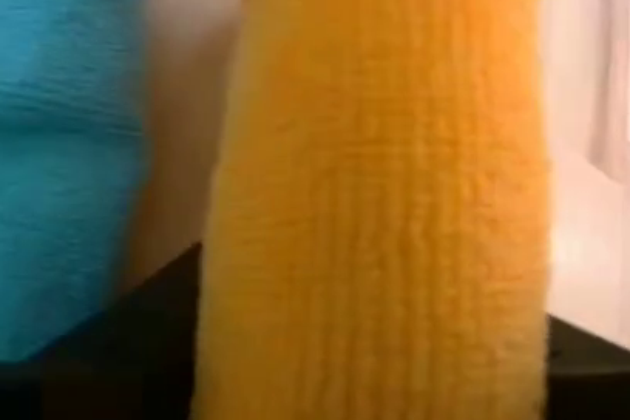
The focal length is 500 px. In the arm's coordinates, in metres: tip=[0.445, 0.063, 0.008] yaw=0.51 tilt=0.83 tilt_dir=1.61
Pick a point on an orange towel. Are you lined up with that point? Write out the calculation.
Orange towel: at (372, 338)
Where the gripper would land if it went straight down: (311, 256)
Offset right in the image ≈ -0.020 m (measured in the arm's xy plane; from this camera angle, the point appears right of the landing spot)
Offset up in the image ≈ -0.019 m
Image right, in the arm's axes = (cos(yaw), sin(yaw)) = (cos(0.51), sin(0.51)) = (0.873, 0.488)
Image up, in the arm's axes = (-sin(yaw), cos(yaw)) = (-0.488, 0.873)
Move = offset right * image right + offset up * image up = -0.020 * (0.873, 0.488) + (-0.019) * (-0.488, 0.873) = (-0.008, -0.026) m
New position = tip + move = (0.445, 0.063) + (-0.008, -0.026) = (0.437, 0.037) m
Length of the move = sqrt((-0.008)^2 + (-0.026)^2) = 0.027 m
Lined up (within 0.02 m)? 0.027 >= 0.02, so no
